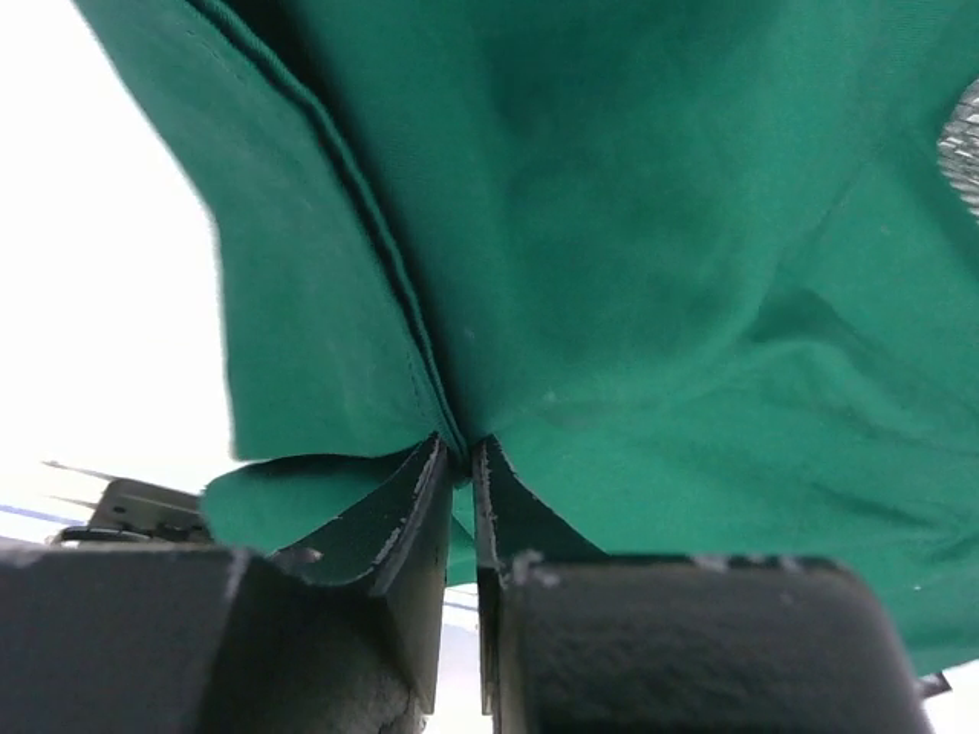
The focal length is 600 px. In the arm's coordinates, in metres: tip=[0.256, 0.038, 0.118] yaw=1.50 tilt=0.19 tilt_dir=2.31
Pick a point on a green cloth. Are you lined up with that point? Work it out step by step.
Green cloth: at (653, 243)
Where the gripper would land: (449, 302)
Offset right in the image: about 0.075 m
Offset up in the image: about 0.001 m
Image right, in the arm's axes = (cos(yaw), sin(yaw)) = (cos(1.50), sin(1.50)) = (0.071, 0.997)
Image up, in the arm's axes = (-sin(yaw), cos(yaw)) = (-0.997, 0.071)
Move = offset right * image right + offset up * image up = 0.075 * (0.071, 0.997) + 0.001 * (-0.997, 0.071) = (0.004, 0.075) m
New position = tip + move = (0.256, 0.038) + (0.004, 0.075) = (0.260, 0.113) m
Length of the move = sqrt(0.004^2 + 0.075^2) = 0.075 m
Lined up (within 0.02 m)? 0.075 >= 0.02, so no
